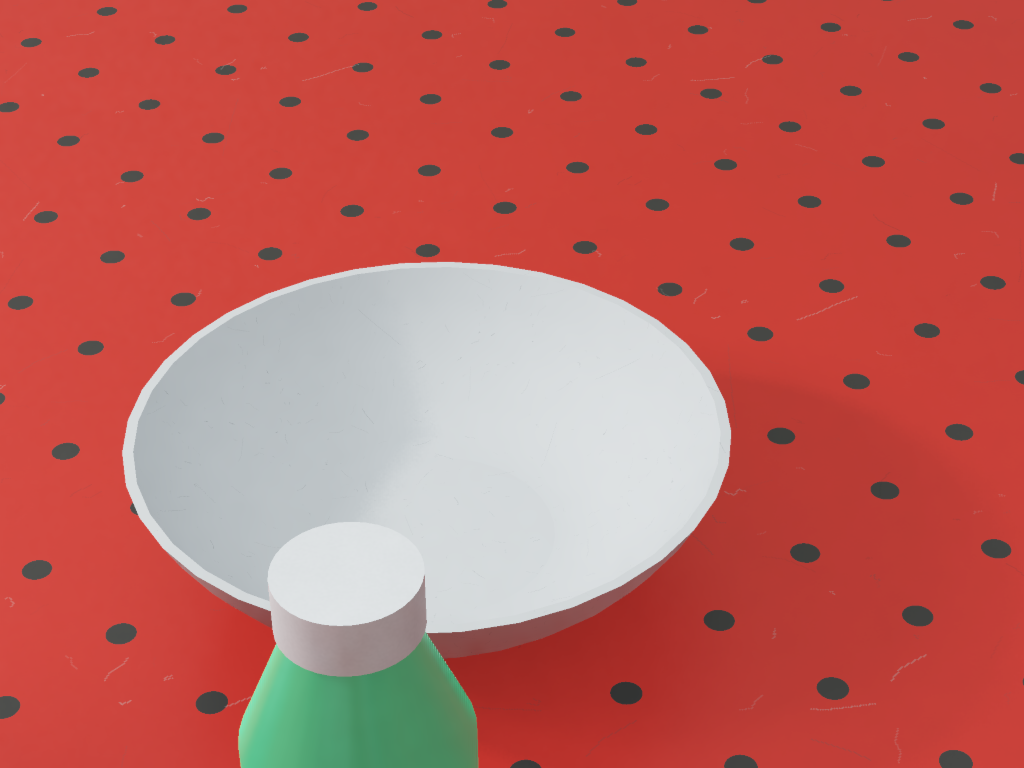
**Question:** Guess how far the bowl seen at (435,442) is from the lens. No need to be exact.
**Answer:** It's roughly 66cm from the lens.

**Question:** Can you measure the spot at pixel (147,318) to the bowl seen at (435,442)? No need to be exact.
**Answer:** Roughly 13cm in a straight line.

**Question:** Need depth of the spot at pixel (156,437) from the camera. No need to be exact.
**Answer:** Looks like 61cm.

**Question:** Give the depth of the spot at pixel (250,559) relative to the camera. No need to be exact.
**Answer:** Maybe 61cm.

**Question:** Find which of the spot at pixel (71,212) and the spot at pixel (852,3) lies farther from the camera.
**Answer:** The more distant is the spot at pixel (852,3).

